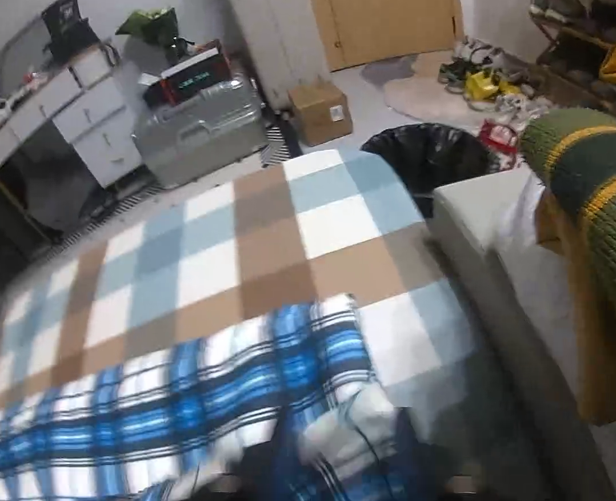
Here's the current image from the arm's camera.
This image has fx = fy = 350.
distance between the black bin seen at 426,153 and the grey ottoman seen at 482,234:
54.2 cm
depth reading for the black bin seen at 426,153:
66.7 cm
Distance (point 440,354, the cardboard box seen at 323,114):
103.0 cm
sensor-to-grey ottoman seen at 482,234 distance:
17.8 cm
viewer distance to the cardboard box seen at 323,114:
109.3 cm
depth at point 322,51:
118.9 cm
